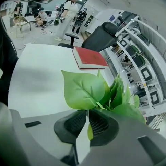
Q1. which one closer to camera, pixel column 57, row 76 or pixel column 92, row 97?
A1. Pixel column 92, row 97.

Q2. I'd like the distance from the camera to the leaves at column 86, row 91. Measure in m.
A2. 0.094 meters.

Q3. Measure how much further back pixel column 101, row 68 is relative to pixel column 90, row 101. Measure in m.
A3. 0.337 meters.

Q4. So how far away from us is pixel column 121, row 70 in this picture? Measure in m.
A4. 1.211 meters.

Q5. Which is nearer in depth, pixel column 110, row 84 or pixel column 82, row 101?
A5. Pixel column 82, row 101.

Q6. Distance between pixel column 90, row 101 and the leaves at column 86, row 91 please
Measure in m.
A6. 0.022 meters.

